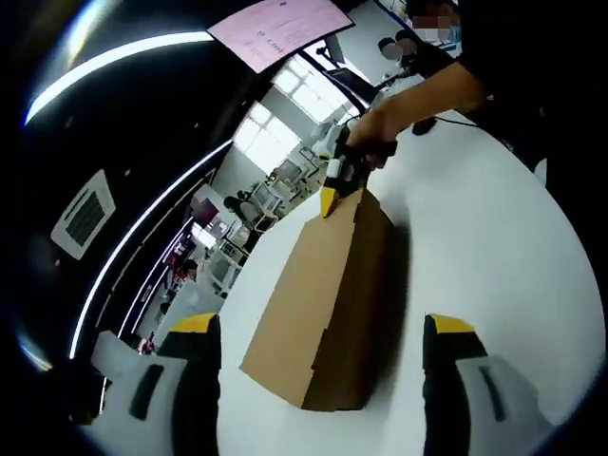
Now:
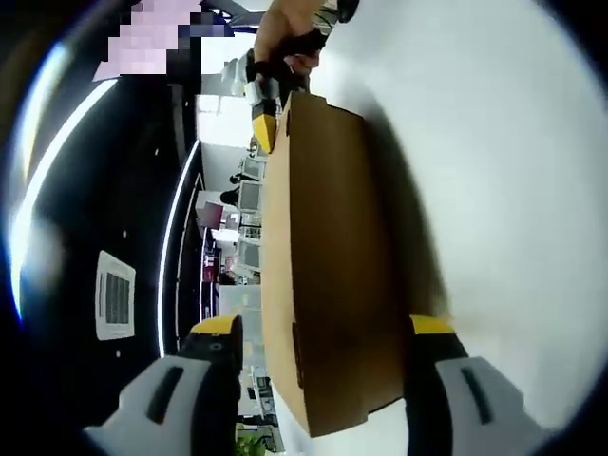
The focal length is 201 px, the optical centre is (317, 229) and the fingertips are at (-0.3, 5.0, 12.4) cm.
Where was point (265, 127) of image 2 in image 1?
[331, 199]
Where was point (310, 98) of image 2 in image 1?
[372, 200]
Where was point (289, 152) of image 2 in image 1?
[352, 237]
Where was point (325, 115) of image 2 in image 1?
[375, 216]
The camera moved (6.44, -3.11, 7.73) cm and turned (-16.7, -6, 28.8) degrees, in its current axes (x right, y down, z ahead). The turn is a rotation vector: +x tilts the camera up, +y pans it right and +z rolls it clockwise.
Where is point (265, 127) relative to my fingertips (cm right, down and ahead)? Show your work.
Match in image 1: (331, 199)
Lens distortion: too large to triangulate
Estimated depth ≈ 21.9 cm
Right of the camera ≈ -6.5 cm
Down from the camera ≈ -12.6 cm
From the fingertips = (right, down, depth) - fingertips = (-6.5, -12.6, 21.9) - (-0.3, 5.0, 12.4) = (-6.2, -17.6, 9.5) cm
Between the fingers? no
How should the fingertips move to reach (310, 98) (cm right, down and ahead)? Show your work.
Match in image 1: (372, 200)
Lens distortion: large, but it has little effect on this depth
With the camera's turn undone = (372, 200) rotated by (16.7, 6, -28.8) degrees = (362, 103)
Disparity in x = 362 - 310 = 52 px
Pixels from centre = 362 - 317 = 45 px
Depth = (focal length · move right - pixels from centre · move ahead) / disparity = (201 · 6.44 - 45 · 7.73) / 52 = (1294.44 - 347.85) / 52 = 946.59 / 52 = 18.2 cm
Right of the camera ≈ -0.8 cm
Down from the camera ≈ -14.1 cm
From the fingertips = (right, down, depth) - fingertips = (-0.8, -14.1, 18.2) - (-0.3, 5.0, 12.4) = (-0.5, -19.1, 5.8) cm
Between the fingers? no
